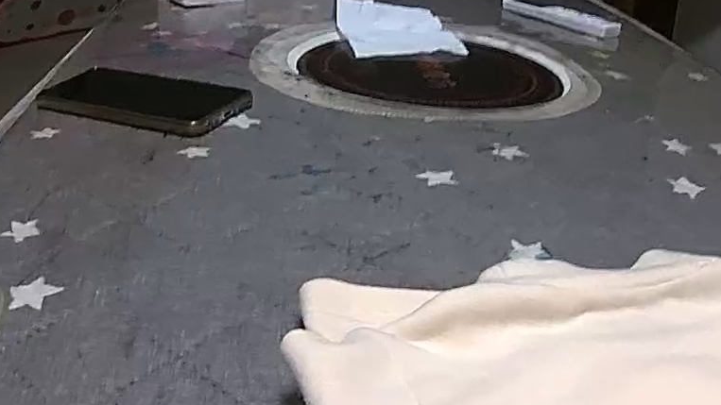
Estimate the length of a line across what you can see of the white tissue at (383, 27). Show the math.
Actual size ≈ 11.9 cm
Edges: (335, 27), (445, 27)
Size in the image = 445 − 335 = 110 px
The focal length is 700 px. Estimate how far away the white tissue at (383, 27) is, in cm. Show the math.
Depth = focal length × actual size ÷ size in the image = 700 × 11.9 ÷ 110 = 75.7 cm
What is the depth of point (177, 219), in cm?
35.6
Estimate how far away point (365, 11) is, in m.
0.742
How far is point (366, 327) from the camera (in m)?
0.261
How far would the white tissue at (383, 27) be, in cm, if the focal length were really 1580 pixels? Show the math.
Depth = focal length × actual size ÷ size in the image = 1580 × 11.9 ÷ 110 = 170.9 cm
